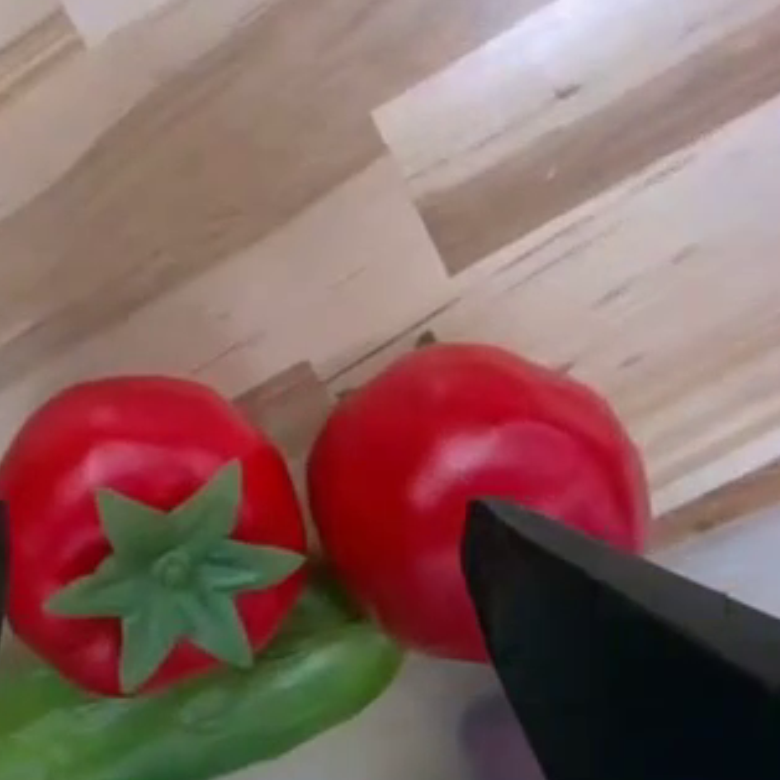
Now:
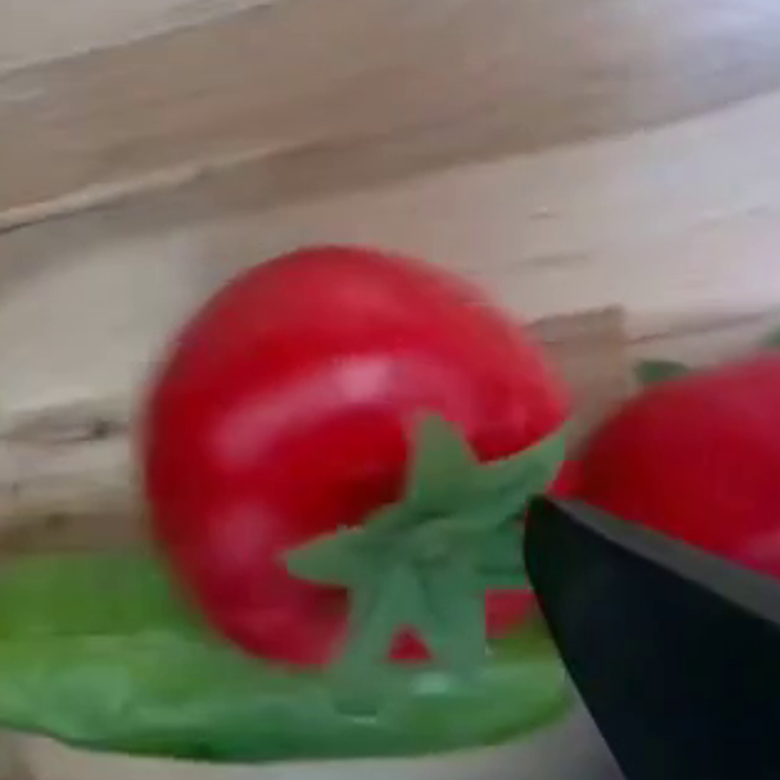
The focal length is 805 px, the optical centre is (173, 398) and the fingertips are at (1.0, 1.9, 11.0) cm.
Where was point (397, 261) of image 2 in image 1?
[122, 381]
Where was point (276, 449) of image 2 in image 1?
[50, 539]
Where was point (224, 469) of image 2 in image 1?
[26, 561]
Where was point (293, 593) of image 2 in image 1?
[99, 632]
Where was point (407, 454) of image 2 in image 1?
[104, 522]
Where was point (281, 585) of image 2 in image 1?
[82, 629]
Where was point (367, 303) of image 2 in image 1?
[98, 420]
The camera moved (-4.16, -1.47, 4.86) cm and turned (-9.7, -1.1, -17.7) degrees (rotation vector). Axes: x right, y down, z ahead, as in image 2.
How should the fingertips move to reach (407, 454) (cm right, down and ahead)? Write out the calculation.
Match in image 1: (104, 522)
Lens distortion: small
With the camera's turn undone = (104, 522) rotated by (9.7, 1.1, 17.7) degrees = (107, 363)
Disparity in x = 107 - 407 = -300 px
Pixels from centre = 107 - 173 = -66 px
Depth = (focal length × move right - pixels from centre × move ahead) / disparity = (805 × (-4.16) - (-66) × 4.86) / (-300) = (-3348.8 - (-320.76)) / (-300) = -3028.04 / (-300) = 10.1 cm
Right of the camera = (x - centre x) × depth / focal length = (407 - 173) × 10.1 / 805 = 2.9 cm
Down from the camera = (y - centre y) × depth / focal length = (454 - 398) × 10.1 / 805 = 0.7 cm
Offset = (right, down, depth) - fingertips = (2.9, 0.7, 10.1) - (1.0, 1.9, 11.0) = (1.9, -1.2, -0.9) cm
Between the fingers? maybe
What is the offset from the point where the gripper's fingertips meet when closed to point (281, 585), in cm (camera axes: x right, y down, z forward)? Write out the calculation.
Match in image 1: (82, 629)
Lens distortion: small
With the camera's turn undone = (82, 629) rotated by (9.7, 1.1, 17.7) degrees = (57, 454)
Disparity in x = 57 - 281 = -224 px
Pixels from centre = 57 - 173 = -116 px
Depth = (focal length × move right - pixels from centre × move ahead) / disparity = (805 × (-4.16) - (-116) × 4.86) / (-224) = (-3348.8 - (-563.76)) / (-224) = -2785.04 / (-224) = 12.4 cm
Right of the camera = (x - centre x) × depth / focal length = (281 - 173) × 12.4 / 805 = 1.7 cm
Down from the camera = (y - centre y) × depth / focal length = (585 - 398) × 12.4 / 805 = 2.9 cm
Offset = (right, down, depth) - fingertips = (1.7, 2.9, 12.4) - (1.0, 1.9, 11.0) = (0.7, 1.0, 1.4) cm
Between the fingers? maybe
